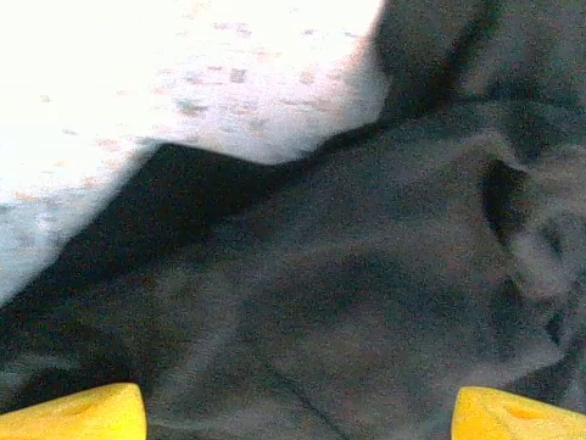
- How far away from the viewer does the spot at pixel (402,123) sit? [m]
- 0.142 m, roughly.
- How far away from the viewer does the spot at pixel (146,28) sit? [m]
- 0.101 m, roughly.
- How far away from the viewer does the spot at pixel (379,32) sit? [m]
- 0.139 m, roughly.
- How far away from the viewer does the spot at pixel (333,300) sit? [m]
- 0.127 m, roughly.
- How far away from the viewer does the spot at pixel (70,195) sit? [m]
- 0.098 m, roughly.
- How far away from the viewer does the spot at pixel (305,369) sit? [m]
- 0.122 m, roughly.
